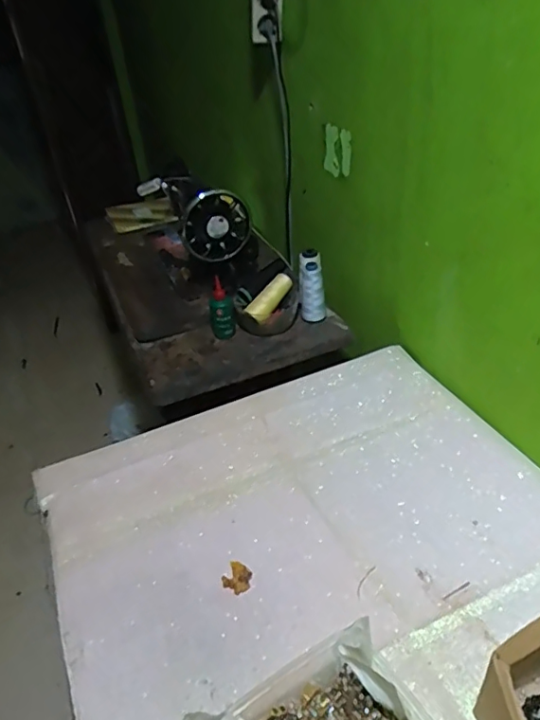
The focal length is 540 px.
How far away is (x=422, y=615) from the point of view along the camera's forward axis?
1.849 ft

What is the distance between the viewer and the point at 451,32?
611 millimetres

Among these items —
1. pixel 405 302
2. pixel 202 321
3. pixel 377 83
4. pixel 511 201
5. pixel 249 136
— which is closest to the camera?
pixel 511 201

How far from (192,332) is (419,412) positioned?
438 mm

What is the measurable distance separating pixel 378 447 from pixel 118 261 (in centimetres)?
75.4

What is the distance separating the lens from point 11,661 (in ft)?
4.193

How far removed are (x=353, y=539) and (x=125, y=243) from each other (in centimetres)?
93.5

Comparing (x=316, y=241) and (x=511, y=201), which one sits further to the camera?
(x=316, y=241)

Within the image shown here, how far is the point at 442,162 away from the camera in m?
0.684

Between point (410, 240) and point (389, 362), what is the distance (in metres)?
0.195

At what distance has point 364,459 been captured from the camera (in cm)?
74.4

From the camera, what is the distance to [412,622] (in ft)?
1.833

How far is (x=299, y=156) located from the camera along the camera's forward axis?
1.024 metres

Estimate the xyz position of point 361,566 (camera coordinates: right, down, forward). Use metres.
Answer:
(0.105, 0.236, 0.619)

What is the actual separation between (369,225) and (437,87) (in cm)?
28.6

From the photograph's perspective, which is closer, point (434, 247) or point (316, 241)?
point (434, 247)

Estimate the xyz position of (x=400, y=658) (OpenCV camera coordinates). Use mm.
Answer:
(128, 294, 531)

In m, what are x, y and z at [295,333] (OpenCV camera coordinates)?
(0.046, -0.049, 0.985)

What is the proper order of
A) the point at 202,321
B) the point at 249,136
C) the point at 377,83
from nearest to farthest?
the point at 377,83 → the point at 202,321 → the point at 249,136

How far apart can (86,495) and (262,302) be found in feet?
1.469

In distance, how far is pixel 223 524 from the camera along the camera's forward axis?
68.3 cm

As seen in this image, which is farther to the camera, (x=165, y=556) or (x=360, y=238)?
(x=360, y=238)

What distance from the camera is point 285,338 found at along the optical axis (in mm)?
972
